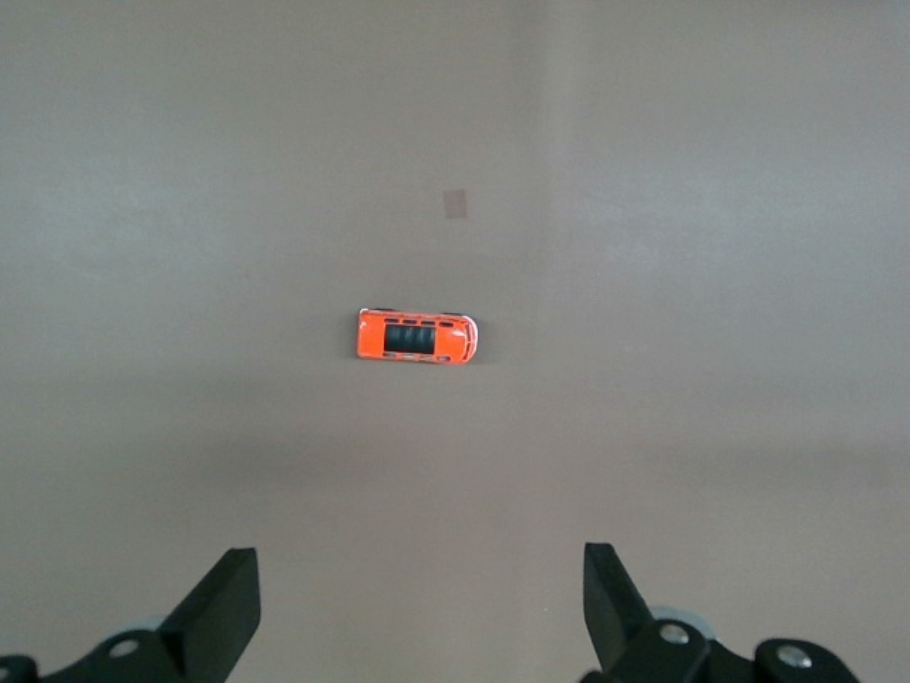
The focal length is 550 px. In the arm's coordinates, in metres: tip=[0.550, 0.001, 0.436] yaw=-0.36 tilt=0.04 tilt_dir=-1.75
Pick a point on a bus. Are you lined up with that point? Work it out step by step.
Bus: at (414, 337)
Where the gripper would land: (446, 359)
Offset right in the image ≈ -0.031 m
Offset up in the image ≈ 0.023 m
Image right, in the arm's axes = (cos(yaw), sin(yaw)) = (cos(-0.36), sin(-0.36)) = (0.936, -0.352)
Image up, in the arm's axes = (-sin(yaw), cos(yaw)) = (0.352, 0.936)
Move = offset right * image right + offset up * image up = -0.031 * (0.936, -0.352) + 0.023 * (0.352, 0.936) = (-0.021, 0.032) m
Target = tip + move = (0.550, 0.001) + (-0.021, 0.032) = (0.529, 0.033) m
Length of the move = sqrt((-0.021)^2 + 0.032^2) = 0.038 m
Lined up (within 0.02 m)? 0.038 >= 0.02, so no
